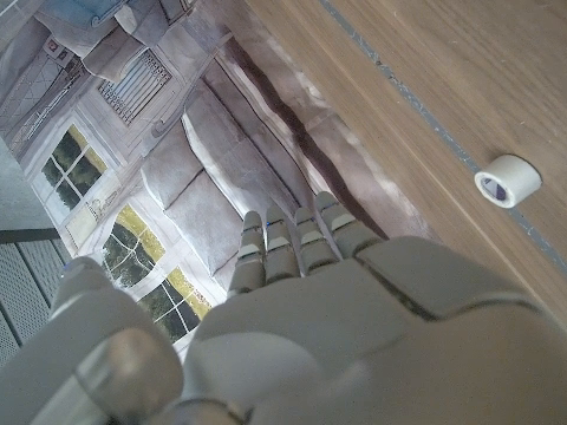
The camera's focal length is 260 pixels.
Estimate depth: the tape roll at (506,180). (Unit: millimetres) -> About 259 millimetres from the camera.
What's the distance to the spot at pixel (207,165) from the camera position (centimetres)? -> It's roughly 58.6 centimetres from the lens.
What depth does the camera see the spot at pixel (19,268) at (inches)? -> The camera is 47.7 inches from the spot at pixel (19,268).
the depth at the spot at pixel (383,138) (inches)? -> Around 19.2 inches.
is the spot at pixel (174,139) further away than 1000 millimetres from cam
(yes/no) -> No.
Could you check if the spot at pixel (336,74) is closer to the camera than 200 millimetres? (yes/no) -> No.
